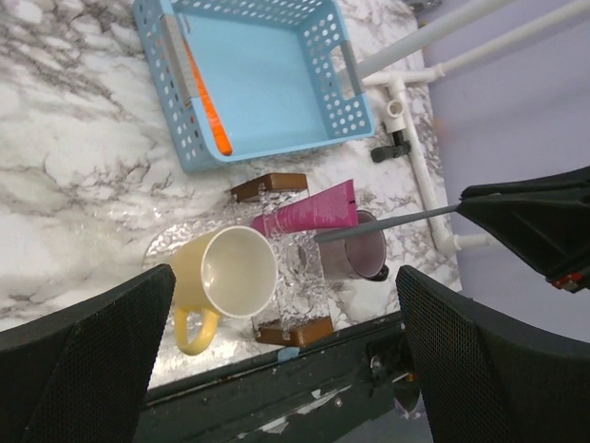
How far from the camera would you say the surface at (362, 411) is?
55.3 centimetres

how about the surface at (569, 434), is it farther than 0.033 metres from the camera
Yes

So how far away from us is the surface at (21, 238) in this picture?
31.0 centimetres

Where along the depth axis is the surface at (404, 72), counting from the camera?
80.0 centimetres

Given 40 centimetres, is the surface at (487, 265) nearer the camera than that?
No

